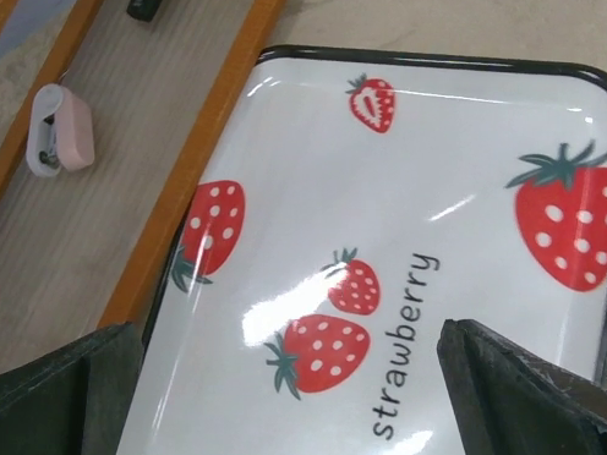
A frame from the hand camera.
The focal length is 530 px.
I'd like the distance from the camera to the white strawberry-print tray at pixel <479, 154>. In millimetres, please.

315 millimetres

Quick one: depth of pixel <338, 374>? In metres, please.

0.306 metres

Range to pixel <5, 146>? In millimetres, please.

429 millimetres

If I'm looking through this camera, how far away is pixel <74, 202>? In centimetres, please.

40.3 centimetres

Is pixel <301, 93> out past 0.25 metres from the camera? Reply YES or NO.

YES

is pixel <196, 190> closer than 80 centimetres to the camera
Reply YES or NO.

YES

